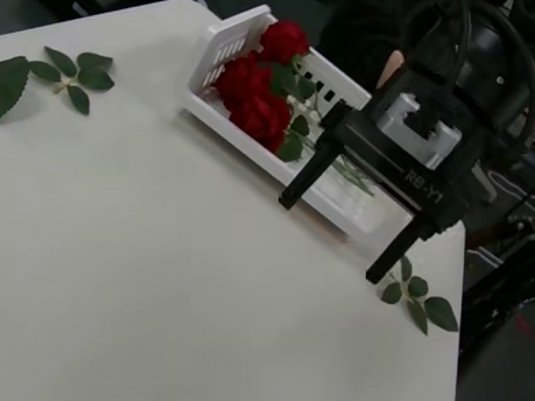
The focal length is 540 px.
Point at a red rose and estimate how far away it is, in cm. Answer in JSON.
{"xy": [283, 42], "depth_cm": 83.7}
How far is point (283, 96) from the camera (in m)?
0.85
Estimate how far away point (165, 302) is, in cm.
52.2
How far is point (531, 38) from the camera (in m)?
0.34
